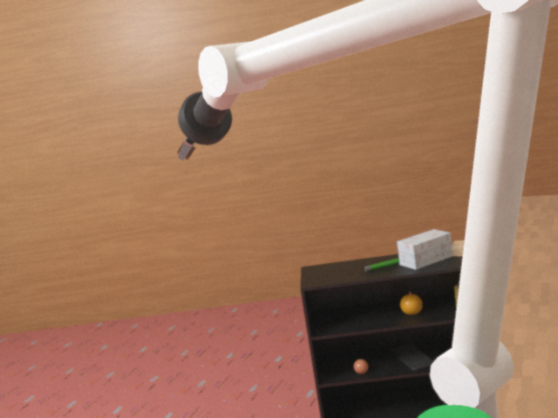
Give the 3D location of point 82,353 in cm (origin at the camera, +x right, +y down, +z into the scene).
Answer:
(-109.0, 80.5, 334.9)

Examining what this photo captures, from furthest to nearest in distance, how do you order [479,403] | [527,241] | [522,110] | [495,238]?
[527,241], [479,403], [495,238], [522,110]

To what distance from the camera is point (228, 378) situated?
2808 mm

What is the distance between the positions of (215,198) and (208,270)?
1.491ft

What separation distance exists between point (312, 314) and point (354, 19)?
1357mm

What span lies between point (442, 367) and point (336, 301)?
4.040ft

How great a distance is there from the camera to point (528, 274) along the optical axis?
1222 mm

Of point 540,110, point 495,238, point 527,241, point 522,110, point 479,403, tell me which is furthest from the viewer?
point 540,110

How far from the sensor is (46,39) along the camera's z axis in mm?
3419

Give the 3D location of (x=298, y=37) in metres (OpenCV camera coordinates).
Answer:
(0.021, -0.184, 0.646)

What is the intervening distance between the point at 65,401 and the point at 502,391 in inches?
97.85

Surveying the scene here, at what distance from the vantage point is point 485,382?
62.0cm

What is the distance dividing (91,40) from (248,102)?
94.8cm

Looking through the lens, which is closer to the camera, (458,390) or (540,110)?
(458,390)

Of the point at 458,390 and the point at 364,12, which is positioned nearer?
the point at 364,12

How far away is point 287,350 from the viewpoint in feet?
9.828

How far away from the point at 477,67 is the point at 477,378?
3024 mm

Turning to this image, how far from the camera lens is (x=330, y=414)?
1836mm

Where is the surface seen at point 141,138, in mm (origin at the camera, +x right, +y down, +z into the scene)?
(-800, -414, 3519)

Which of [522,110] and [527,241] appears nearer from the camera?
[522,110]

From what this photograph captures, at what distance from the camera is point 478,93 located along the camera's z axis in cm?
337.1

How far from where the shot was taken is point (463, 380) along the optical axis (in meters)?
0.625

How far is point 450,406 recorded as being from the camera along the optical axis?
22.31 inches
